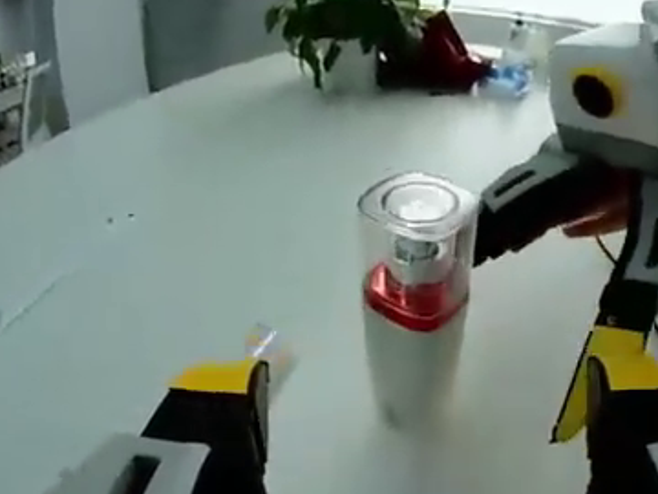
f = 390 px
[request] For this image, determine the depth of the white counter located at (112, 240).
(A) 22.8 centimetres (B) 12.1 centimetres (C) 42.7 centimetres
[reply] C
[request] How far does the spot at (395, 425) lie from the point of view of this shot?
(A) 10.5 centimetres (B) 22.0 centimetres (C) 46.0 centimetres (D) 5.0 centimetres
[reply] B
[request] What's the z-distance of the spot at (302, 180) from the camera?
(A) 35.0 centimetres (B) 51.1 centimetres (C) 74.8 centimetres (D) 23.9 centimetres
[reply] B
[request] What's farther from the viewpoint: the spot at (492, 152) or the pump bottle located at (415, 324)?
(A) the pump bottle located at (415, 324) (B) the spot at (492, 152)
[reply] B
